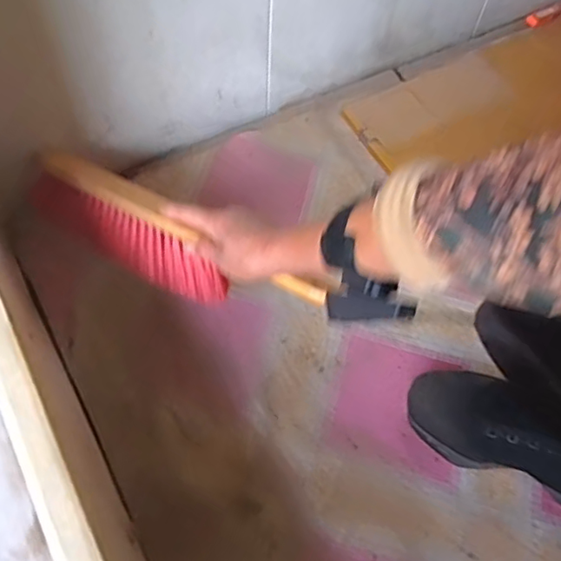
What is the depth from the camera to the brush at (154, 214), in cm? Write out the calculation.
Opposite edges: (43, 155), (325, 296)
Physical size across the view ≈ 34.9 cm
Apparent size = √((325 − 43)² + (296 − 155)²) = 315 px
Focal length ≈ 570 px
Depth = focal length × physical size / apparent size = 570 × 34.9 / 315 = 63.2 cm
